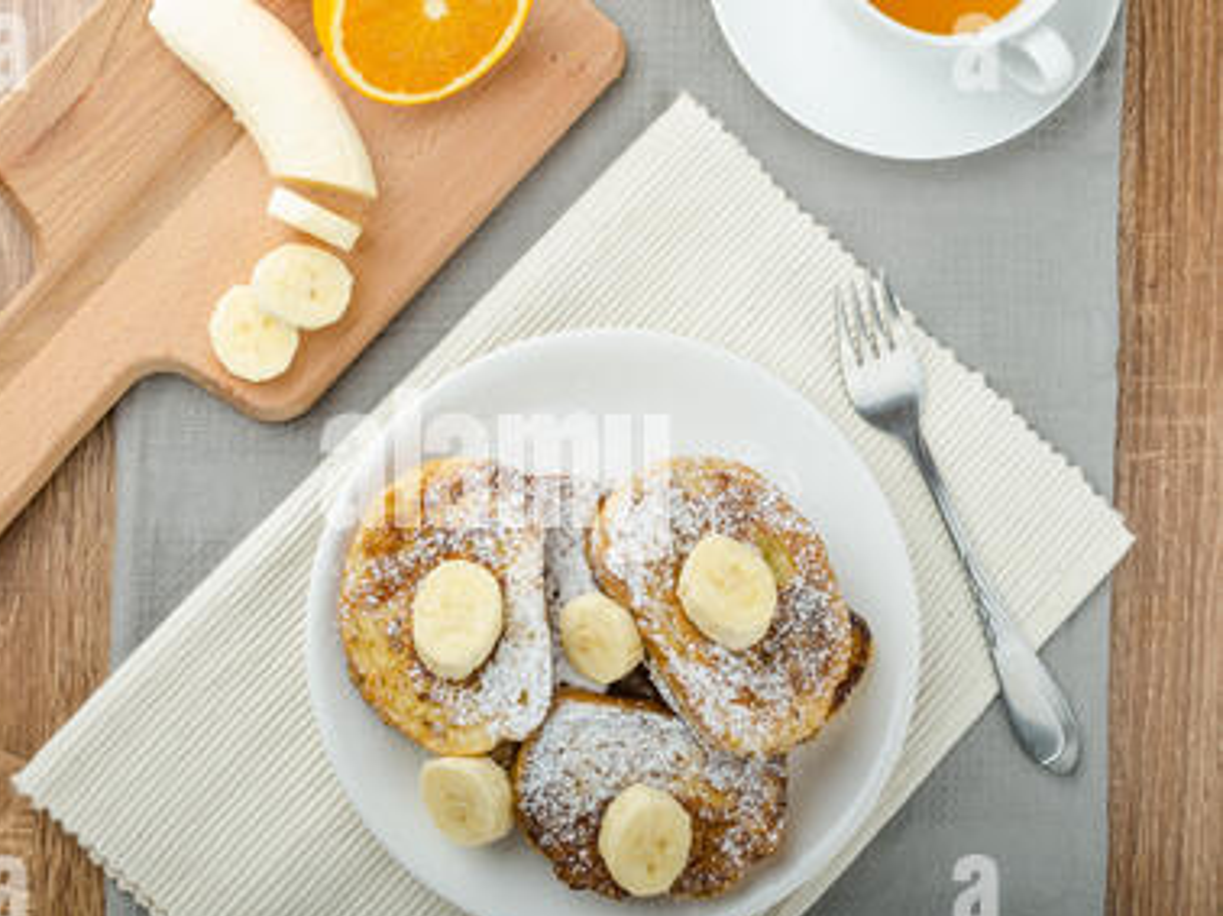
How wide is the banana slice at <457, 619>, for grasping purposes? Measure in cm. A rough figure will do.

3 cm.

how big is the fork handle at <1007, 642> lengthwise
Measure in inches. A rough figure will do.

5 in.

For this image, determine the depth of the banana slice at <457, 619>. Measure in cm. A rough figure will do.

63 cm.

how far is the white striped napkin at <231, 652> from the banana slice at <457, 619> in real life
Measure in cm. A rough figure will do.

10 cm.

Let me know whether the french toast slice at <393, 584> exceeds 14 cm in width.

No.

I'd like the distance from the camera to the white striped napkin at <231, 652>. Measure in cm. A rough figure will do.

69 cm.

